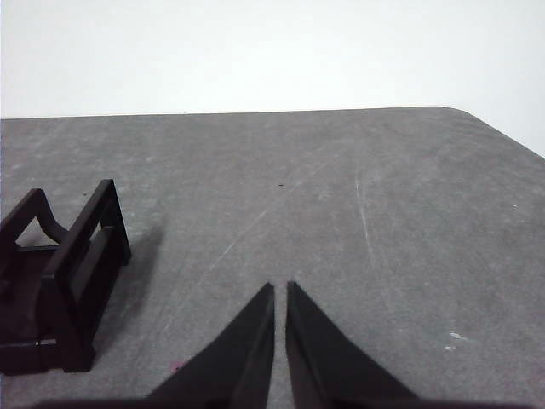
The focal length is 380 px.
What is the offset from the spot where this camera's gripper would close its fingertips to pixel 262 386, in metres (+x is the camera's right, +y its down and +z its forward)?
(-0.005, 0.016, -0.027)

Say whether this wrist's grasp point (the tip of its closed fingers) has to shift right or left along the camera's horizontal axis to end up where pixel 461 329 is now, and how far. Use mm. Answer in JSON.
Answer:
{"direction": "right", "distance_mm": 129}

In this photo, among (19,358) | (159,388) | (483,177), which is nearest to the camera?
(159,388)

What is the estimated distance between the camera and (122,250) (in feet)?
1.081

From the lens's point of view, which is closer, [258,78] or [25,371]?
[25,371]

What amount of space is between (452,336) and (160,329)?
0.675 feet

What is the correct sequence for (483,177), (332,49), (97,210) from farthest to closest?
(332,49) → (483,177) → (97,210)

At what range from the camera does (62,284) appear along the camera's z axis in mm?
218

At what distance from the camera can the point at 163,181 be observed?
0.471m

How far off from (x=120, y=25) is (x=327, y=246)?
20.20 inches

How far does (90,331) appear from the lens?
0.254 meters

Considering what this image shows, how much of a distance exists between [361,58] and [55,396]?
0.639 meters

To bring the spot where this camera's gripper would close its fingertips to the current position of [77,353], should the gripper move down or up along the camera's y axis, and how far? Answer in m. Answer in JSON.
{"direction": "down", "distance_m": 0.063}

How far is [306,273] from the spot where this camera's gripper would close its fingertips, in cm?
20.7

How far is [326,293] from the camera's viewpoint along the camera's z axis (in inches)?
12.05

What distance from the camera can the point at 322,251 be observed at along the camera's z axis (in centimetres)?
35.3

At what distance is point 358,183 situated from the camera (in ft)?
1.536

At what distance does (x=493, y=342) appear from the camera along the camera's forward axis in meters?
0.265

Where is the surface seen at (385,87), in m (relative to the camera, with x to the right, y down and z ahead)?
(0.193, -0.211, 0.700)

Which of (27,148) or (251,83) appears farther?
(251,83)

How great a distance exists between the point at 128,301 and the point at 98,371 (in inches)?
2.43

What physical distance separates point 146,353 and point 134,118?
20.06 inches

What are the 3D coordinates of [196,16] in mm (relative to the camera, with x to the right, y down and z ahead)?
(-133, -300, 620)

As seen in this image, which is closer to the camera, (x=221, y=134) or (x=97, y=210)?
(x=97, y=210)

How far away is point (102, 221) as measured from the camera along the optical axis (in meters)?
0.308

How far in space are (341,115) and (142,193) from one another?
0.402 m

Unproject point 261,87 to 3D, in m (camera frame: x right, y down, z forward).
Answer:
(-0.033, -0.206, 0.683)
